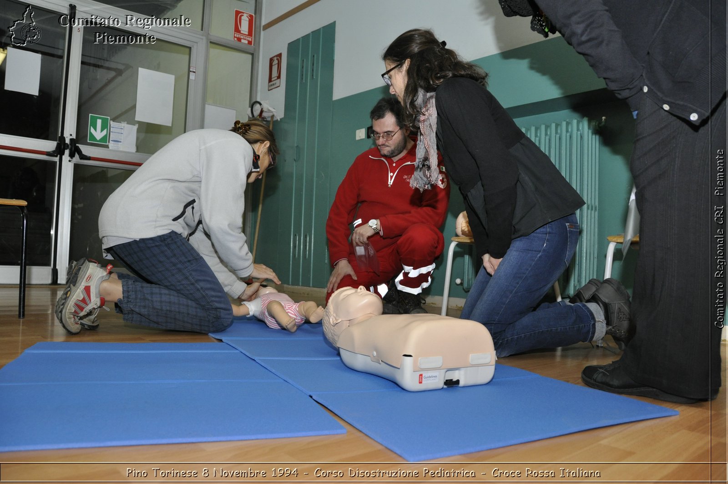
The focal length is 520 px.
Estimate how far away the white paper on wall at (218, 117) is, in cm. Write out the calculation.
Opposite edges: (204, 117), (236, 117)
Actual span ~ 34.5 cm
Span in the image = 236 - 204 = 32 px
Depth = focal length * actual span / span in the image = 520 * 34.5 / 32 = 560.6 cm
